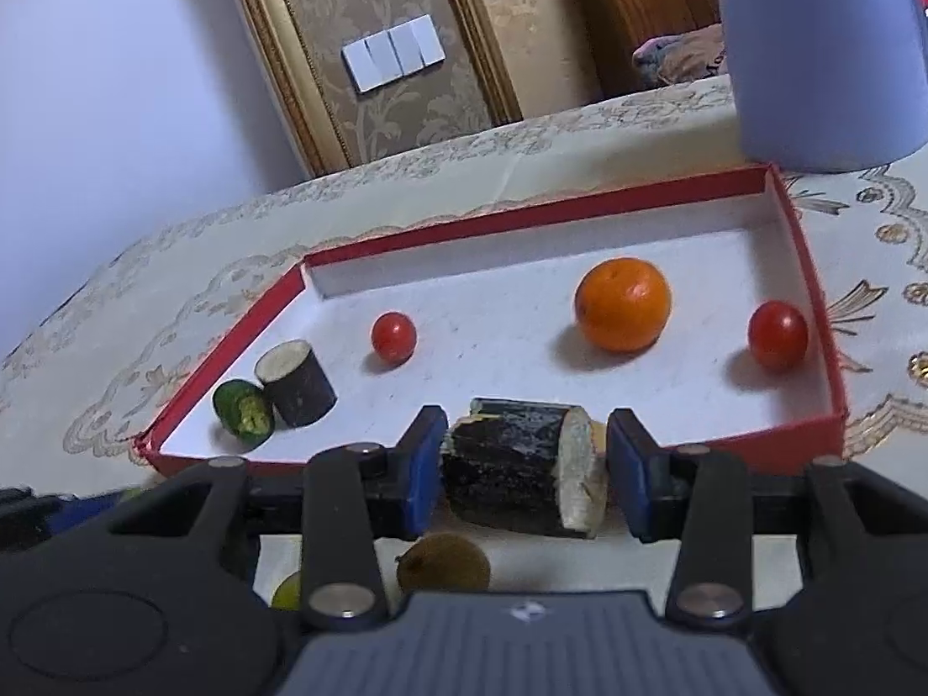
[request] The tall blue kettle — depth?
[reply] 34.1 cm
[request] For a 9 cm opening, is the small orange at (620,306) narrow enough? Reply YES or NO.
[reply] YES
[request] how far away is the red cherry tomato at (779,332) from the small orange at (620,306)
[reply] 7.0 cm
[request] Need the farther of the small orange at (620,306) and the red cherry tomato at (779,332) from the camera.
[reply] the small orange
